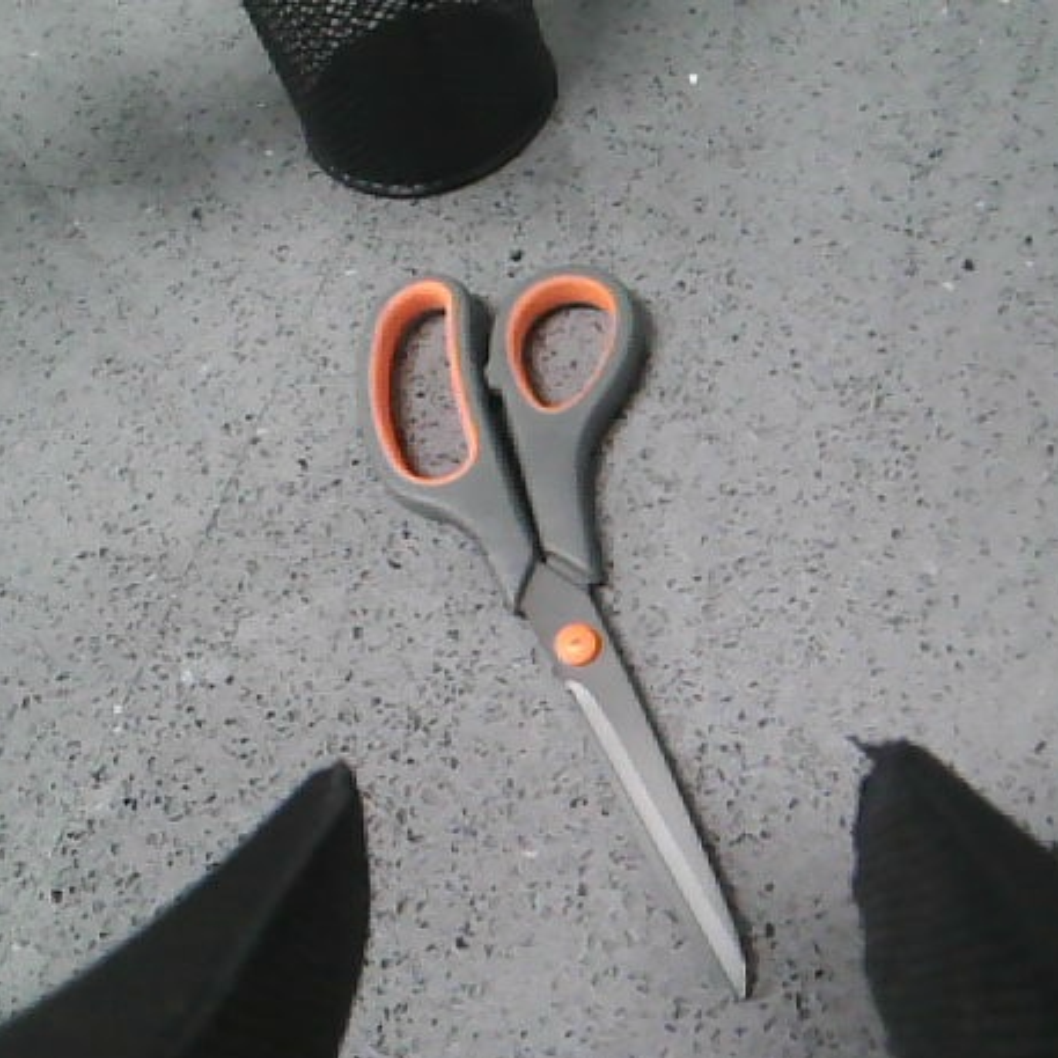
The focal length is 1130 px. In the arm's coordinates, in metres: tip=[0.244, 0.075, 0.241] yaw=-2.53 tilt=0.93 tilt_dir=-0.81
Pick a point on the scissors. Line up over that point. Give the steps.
Scissors: at (538, 559)
Spot straight below the gripper: (751, 1022)
Error right in the image ≈ -0.040 m
Error up in the image ≈ 0.103 m
Image right, in the arm's axes = (cos(yaw), sin(yaw)) = (cos(-2.53), sin(-2.53)) = (-0.819, -0.574)
Image up, in the arm's axes = (-sin(yaw), cos(yaw)) = (0.574, -0.819)
Move = error right × image right + error up × image up = -0.040 × (-0.819, -0.574) + 0.103 × (0.574, -0.819) = (0.092, -0.061) m
New position = tip + move = (0.244, 0.075) + (0.092, -0.061) = (0.336, 0.014) m
Length of the move = √(0.092² + (-0.061)²) = 0.110 m
Already lined up (within 0.02 m)? 0.110 ≥ 0.02, so no
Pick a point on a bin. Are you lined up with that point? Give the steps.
Bin: at (406, 86)
Spot straight below the gripper: (751, 1022)
Error right in the image ≈ -0.074 m
Error up in the image ≈ 0.252 m
Image right, in the arm's axes = (cos(yaw), sin(yaw)) = (cos(-2.53), sin(-2.53)) = (-0.819, -0.574)
Image up, in the arm's axes = (-sin(yaw), cos(yaw)) = (0.574, -0.819)
Move = error right × image right + error up × image up = -0.074 × (-0.819, -0.574) + 0.252 × (0.574, -0.819) = (0.205, -0.164) m
New position = tip + move = (0.244, 0.075) + (0.205, -0.164) = (0.449, -0.089) m
Length of the move = √(0.205² + (-0.164)²) = 0.263 m
Lined up (within 0.02 m)? 0.263 ≥ 0.02, so no
